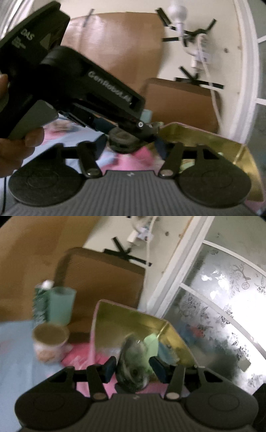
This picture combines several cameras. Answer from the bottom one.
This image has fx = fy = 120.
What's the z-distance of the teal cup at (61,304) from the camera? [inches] 11.6 inches.
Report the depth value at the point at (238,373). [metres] 0.373 metres.
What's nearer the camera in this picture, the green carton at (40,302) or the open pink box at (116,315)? The green carton.
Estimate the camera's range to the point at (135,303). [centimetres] 55.8 centimetres.
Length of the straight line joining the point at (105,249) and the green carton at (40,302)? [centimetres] 26.6 centimetres.
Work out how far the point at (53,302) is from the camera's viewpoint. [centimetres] 28.1 centimetres.
